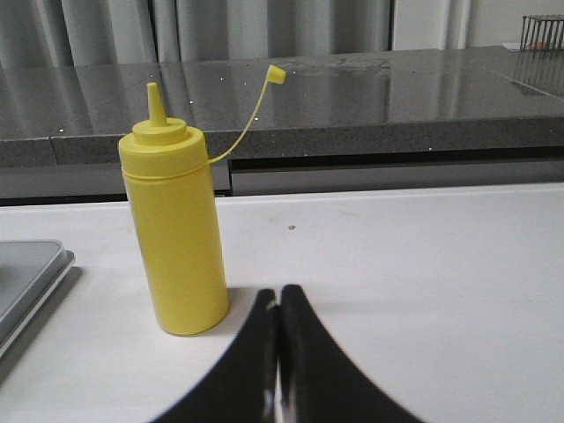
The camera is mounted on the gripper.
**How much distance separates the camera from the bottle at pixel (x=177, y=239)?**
32.1 centimeters

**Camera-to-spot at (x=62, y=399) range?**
31.4 centimeters

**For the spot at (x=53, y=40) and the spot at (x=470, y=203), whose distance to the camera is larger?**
the spot at (x=53, y=40)

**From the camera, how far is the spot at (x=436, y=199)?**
56.2 centimeters

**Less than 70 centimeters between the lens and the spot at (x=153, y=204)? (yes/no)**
yes

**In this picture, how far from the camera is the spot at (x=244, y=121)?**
59.5 centimeters

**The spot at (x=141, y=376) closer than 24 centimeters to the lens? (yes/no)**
no

